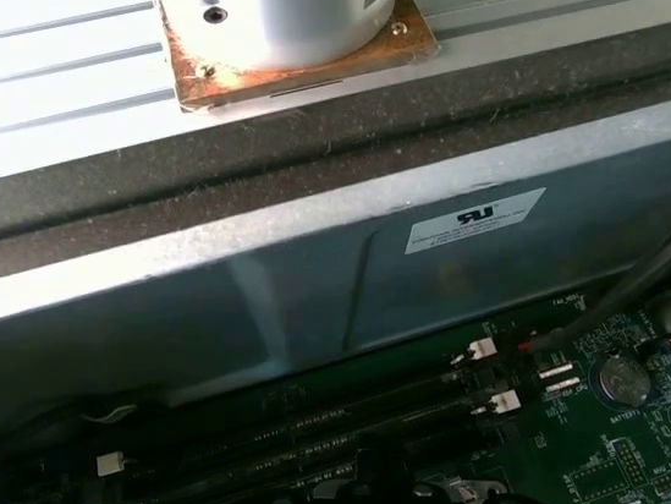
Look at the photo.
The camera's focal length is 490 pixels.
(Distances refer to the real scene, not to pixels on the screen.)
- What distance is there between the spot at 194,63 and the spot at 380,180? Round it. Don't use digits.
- Ten inches
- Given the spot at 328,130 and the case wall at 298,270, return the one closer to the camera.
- The spot at 328,130
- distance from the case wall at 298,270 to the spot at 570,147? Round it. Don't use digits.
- Two inches
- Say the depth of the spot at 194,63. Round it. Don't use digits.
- Eleven inches
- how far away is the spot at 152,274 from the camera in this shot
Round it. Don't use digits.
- Two inches
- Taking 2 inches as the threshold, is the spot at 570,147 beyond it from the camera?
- Yes
